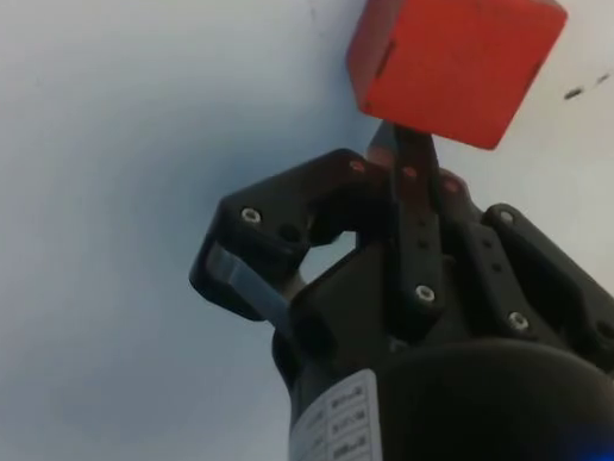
### How far back from the lens is the surface at x=117, y=142?
29.6 cm

### Okay, the surface at x=239, y=93 versus the surface at x=437, y=61: which one's closer to the camera?
the surface at x=437, y=61

### distance camera the surface at x=259, y=355
37.3 cm

